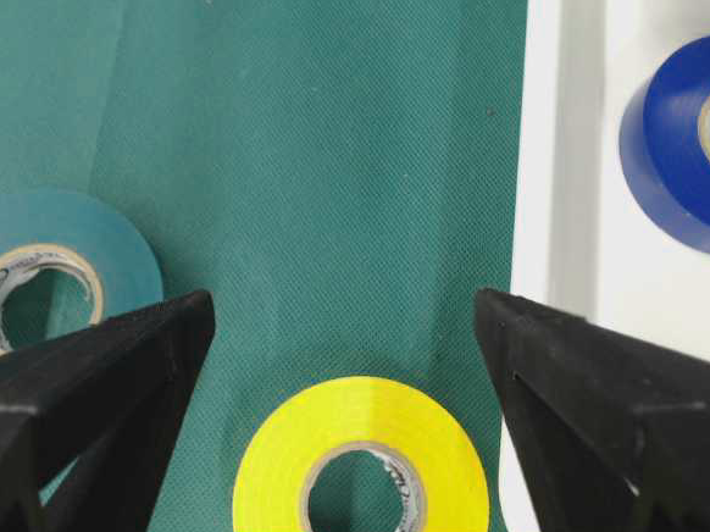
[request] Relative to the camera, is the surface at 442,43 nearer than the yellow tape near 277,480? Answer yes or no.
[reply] No
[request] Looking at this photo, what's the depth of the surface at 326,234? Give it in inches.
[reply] 10.2
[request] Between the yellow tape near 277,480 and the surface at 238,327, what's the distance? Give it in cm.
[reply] 5.2
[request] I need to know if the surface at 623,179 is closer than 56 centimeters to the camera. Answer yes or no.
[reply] Yes
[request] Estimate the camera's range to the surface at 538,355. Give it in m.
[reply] 0.118
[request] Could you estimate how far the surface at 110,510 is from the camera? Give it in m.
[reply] 0.117
